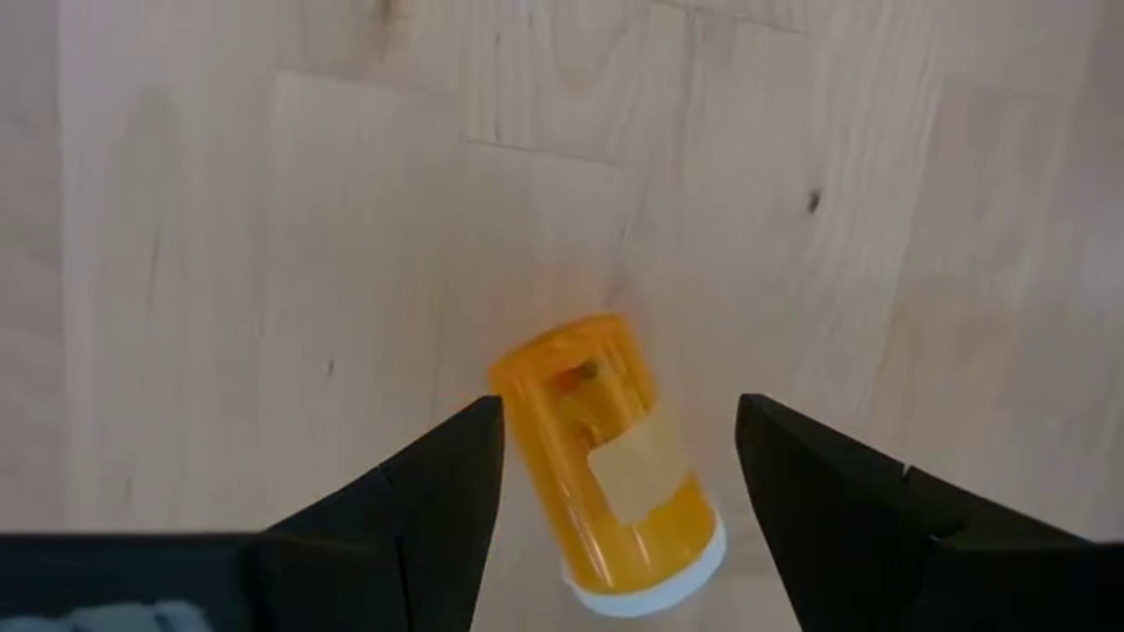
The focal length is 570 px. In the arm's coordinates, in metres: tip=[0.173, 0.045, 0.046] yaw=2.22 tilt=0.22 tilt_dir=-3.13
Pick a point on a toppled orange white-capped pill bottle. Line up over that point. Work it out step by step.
Toppled orange white-capped pill bottle: pixel (612, 466)
Spot straight below the gripper: (593, 374)
Offset right in the picture ≈ 0.003 m
Offset up in the picture ≈ -0.021 m
Picture right, in the arm's axes = (cos(yaw), sin(yaw)) = (cos(2.22), sin(2.22)) = (-0.605, 0.797)
Picture up, in the arm's axes = (-sin(yaw), cos(yaw)) = (-0.797, -0.605)
Move = offset right * picture right + offset up * picture up = 0.003 * (-0.605, 0.797) + (-0.021) * (-0.797, -0.605) = (0.015, 0.015) m
Goal = tip + move = (0.173, 0.045) + (0.015, 0.015) = (0.188, 0.060) m
Distance to move = sqrt(0.015^2 + 0.015^2) = 0.021 m
Lined up already (within 0.02 m)? 0.021 >= 0.02, so no
